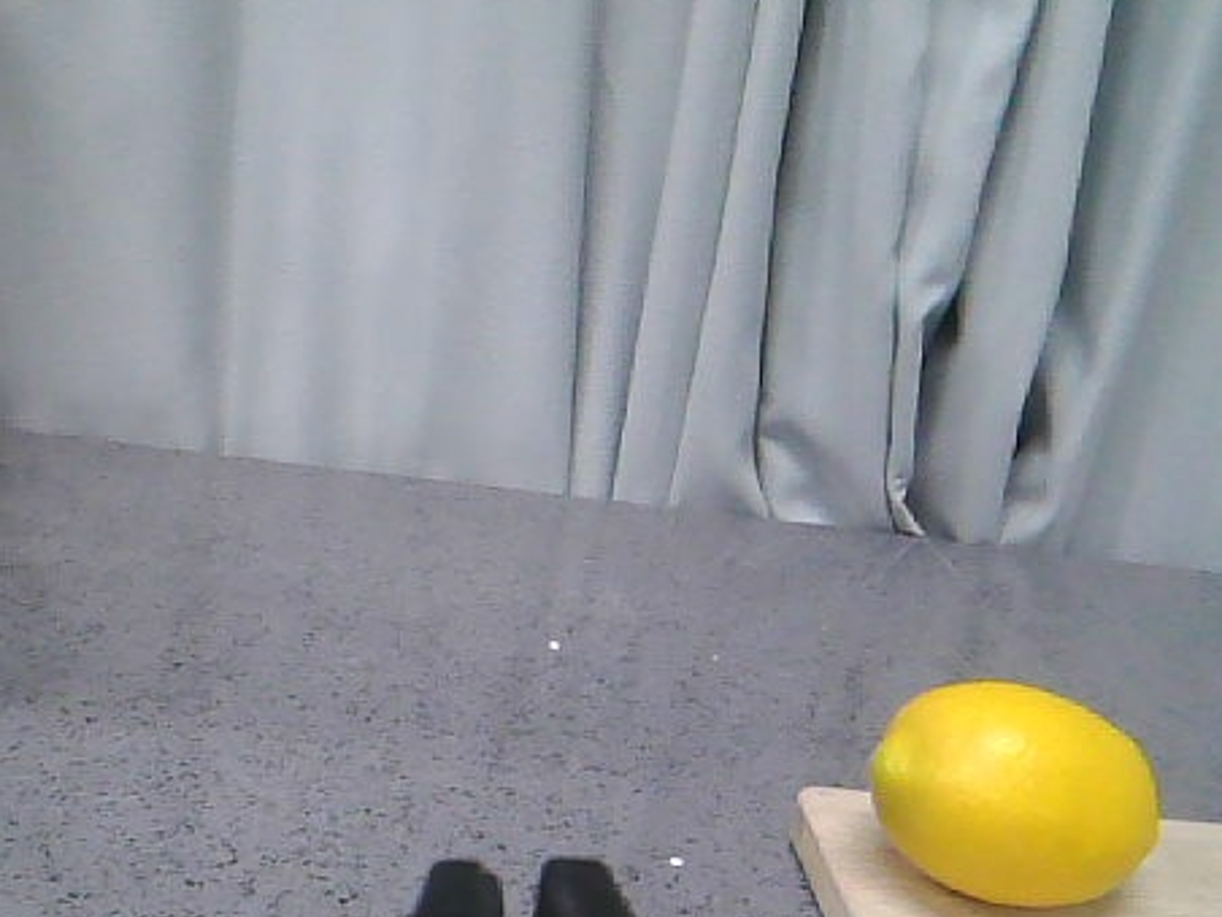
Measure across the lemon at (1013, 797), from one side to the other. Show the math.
Actual size: about 6.1 cm
Edge pixels: (981, 896), (1049, 693)
Apparent size = sqrt((1049 - 981)^2 + (896 - 693)^2) = 214 px
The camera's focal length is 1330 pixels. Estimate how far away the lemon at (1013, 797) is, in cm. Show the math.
Distance from the camera = focal length * actual size / apparent size = 1330 * 6.1 / 214 = 37.9 cm
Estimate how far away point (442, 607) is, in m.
0.591
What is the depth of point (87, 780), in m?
0.432
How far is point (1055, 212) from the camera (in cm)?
68.6
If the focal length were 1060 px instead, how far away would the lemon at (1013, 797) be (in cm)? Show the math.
Distance from the camera = focal length * actual size / apparent size = 1060 * 6.1 / 214 = 30.2 cm
